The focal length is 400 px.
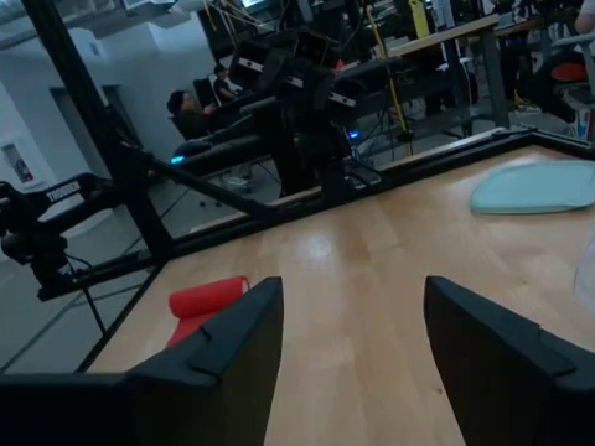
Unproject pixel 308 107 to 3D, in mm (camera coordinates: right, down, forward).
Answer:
(16, -167, 582)

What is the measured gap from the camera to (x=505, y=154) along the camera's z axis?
72.2 cm

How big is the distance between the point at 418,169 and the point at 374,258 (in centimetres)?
34.5

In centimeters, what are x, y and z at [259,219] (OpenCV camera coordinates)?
(-7.4, -0.6, 80.4)

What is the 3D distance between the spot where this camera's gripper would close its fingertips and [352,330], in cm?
29.5

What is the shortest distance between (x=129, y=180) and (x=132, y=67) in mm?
4366

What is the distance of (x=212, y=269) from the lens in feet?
2.251

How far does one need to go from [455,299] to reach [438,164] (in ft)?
2.399

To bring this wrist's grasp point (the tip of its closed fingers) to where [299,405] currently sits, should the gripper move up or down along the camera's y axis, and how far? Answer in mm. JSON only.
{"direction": "down", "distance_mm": 128}

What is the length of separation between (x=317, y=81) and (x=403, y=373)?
40.9cm

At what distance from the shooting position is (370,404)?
29.9 cm

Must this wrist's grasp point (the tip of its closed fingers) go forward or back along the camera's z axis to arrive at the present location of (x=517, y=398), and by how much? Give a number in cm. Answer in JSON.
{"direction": "back", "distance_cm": 4.6}

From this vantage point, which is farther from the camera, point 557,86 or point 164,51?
point 164,51

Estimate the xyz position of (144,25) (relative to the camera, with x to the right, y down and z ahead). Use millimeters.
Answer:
(-1655, -2142, 4424)

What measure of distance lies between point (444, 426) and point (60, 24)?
757 millimetres

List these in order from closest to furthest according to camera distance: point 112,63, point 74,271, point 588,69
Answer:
point 74,271 → point 588,69 → point 112,63

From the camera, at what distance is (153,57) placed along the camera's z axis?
4497mm

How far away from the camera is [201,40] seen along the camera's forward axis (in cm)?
450.1

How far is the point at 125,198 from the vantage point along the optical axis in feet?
2.486

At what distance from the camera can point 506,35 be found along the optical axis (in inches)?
129.03

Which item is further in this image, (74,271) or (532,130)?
(74,271)

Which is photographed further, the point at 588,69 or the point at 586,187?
the point at 588,69

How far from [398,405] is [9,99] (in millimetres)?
5510

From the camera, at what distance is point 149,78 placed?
4.538 m

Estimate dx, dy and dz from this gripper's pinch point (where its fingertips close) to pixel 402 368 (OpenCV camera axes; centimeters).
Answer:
(6.9, 9.9, 21.3)

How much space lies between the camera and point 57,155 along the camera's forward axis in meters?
4.918

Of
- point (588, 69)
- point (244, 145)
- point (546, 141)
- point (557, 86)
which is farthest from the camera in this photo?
point (557, 86)
